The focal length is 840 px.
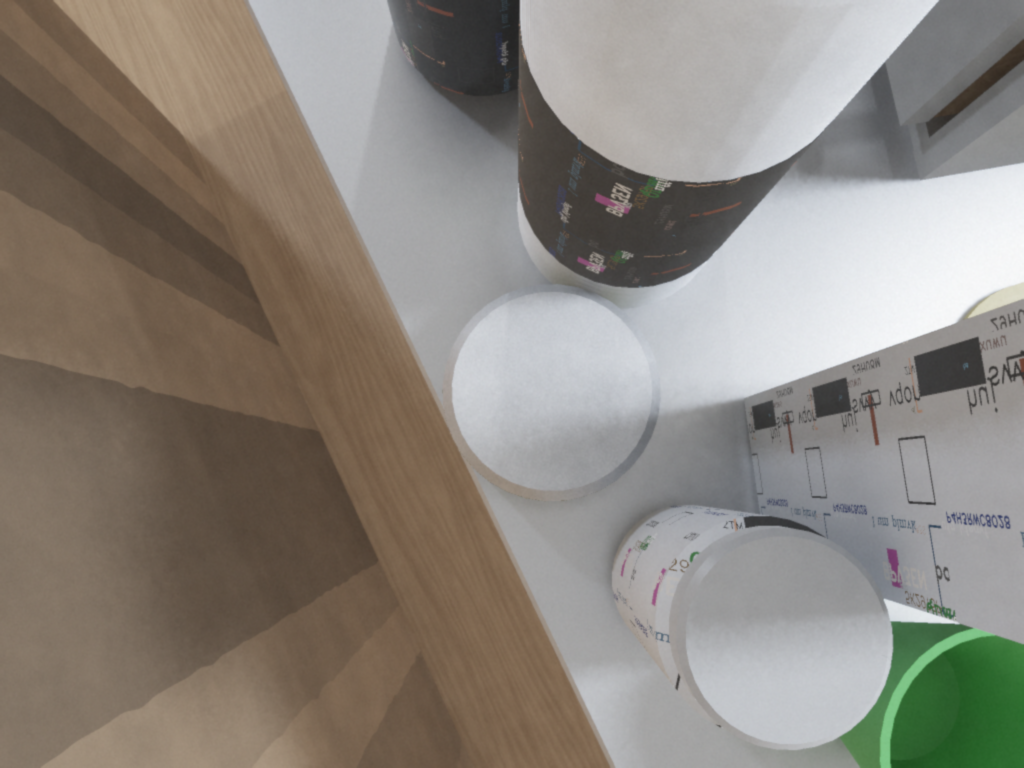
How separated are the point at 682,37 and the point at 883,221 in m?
0.26

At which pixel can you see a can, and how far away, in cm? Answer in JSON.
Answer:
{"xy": [551, 392], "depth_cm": 32.2}

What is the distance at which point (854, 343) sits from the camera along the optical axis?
1.179 feet

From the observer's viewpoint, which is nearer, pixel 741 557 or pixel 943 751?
pixel 741 557

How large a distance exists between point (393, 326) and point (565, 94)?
0.98 metres

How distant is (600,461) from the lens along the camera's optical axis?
0.32m

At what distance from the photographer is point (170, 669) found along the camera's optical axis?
449mm

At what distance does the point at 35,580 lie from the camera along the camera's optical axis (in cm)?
37.1

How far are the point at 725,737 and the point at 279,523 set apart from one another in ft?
1.70

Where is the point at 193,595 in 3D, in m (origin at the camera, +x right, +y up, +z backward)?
(-0.197, -0.131, -0.519)

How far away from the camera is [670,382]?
0.36 metres

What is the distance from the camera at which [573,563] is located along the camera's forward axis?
0.35 meters

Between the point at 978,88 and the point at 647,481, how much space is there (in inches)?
8.04

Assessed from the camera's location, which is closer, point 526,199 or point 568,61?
point 568,61

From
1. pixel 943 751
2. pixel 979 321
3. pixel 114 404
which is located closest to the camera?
pixel 979 321

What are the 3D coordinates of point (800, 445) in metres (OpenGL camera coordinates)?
(0.101, -0.021, -0.293)

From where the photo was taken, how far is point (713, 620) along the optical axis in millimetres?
217

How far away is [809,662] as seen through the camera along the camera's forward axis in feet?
0.71
